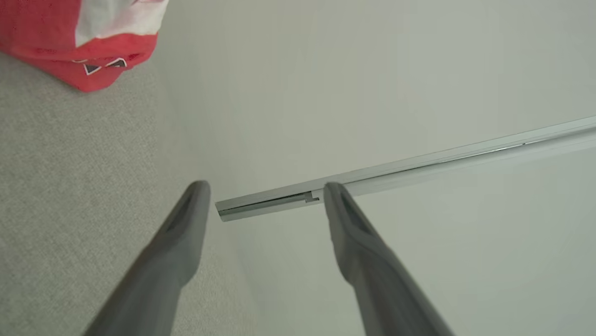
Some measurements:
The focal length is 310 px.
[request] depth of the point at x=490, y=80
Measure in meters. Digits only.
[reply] 0.663
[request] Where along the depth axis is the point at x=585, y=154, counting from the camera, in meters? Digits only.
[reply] 0.727
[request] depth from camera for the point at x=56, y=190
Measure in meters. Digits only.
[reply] 0.179
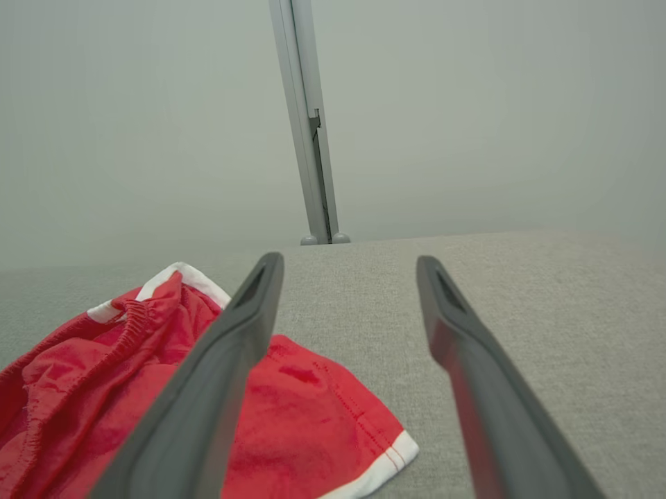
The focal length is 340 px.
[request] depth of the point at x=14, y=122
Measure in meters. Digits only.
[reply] 0.692
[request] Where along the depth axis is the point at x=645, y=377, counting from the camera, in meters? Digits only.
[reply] 0.199
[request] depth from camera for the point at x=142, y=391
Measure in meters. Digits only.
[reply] 0.207
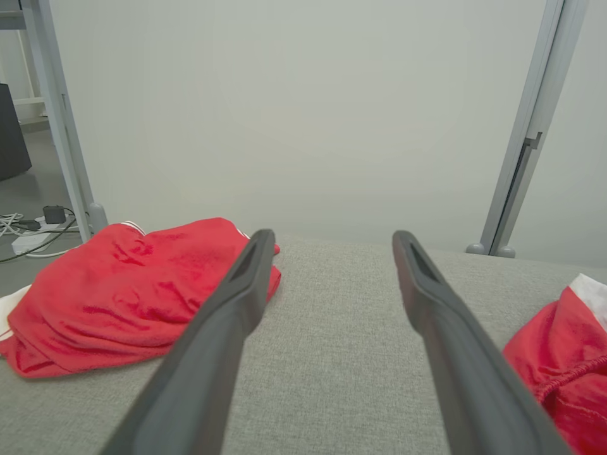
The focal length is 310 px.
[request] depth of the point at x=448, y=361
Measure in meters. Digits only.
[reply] 0.061
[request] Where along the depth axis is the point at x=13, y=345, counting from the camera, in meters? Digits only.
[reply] 0.265
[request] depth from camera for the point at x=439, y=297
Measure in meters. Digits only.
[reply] 0.073
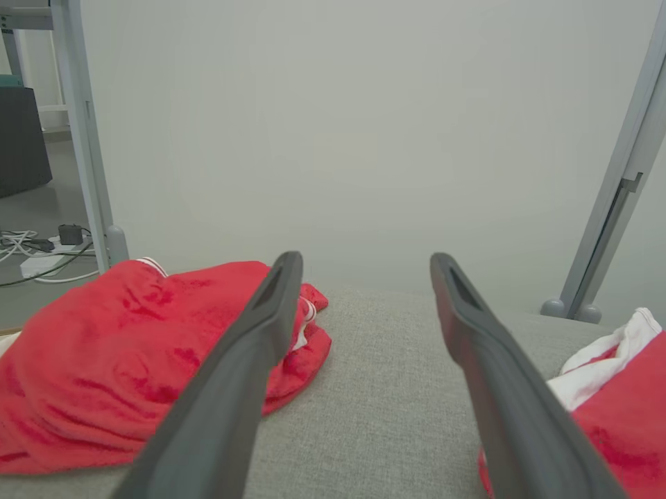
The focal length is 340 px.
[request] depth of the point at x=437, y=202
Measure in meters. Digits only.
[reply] 0.601
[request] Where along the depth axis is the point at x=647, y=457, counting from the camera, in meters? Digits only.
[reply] 0.174
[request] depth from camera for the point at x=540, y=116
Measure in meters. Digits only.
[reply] 0.501
